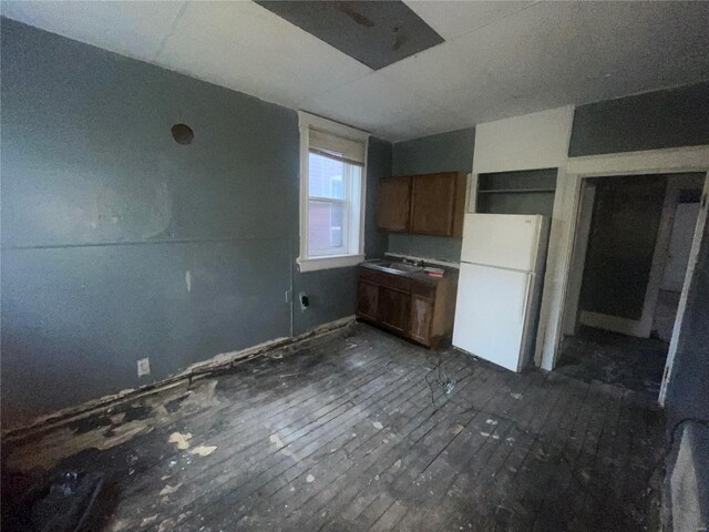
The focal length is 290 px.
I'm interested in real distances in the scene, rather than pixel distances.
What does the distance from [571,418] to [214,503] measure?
2474 mm

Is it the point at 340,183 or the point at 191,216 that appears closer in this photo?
the point at 191,216

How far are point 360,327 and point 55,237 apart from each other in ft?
9.86

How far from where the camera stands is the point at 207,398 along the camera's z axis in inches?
90.3

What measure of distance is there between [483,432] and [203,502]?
1.77 meters

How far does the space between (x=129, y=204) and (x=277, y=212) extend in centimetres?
122

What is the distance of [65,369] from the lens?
6.49 feet

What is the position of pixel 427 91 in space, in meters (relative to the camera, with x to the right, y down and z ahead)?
(0.61, -1.46, 2.40)

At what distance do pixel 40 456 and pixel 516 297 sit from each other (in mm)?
3640

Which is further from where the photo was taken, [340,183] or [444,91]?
[340,183]

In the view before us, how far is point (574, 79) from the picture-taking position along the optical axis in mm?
2090

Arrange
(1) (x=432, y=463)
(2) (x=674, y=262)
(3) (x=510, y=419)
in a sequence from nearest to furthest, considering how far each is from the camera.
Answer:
(1) (x=432, y=463), (3) (x=510, y=419), (2) (x=674, y=262)

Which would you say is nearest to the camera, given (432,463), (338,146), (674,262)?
(432,463)

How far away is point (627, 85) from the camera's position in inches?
85.0

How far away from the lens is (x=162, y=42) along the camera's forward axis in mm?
1825

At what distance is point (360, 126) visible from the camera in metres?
3.46

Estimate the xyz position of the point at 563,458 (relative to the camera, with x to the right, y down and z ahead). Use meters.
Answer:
(1.32, 1.21, 1.81)

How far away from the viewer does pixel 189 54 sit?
196 centimetres

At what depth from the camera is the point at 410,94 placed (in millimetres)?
2482

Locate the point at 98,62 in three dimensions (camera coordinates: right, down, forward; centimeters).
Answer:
(-169, -134, 190)

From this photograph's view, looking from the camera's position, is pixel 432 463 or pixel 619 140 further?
pixel 619 140

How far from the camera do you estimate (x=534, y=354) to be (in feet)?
9.82

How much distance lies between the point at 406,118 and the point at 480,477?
3.14 meters
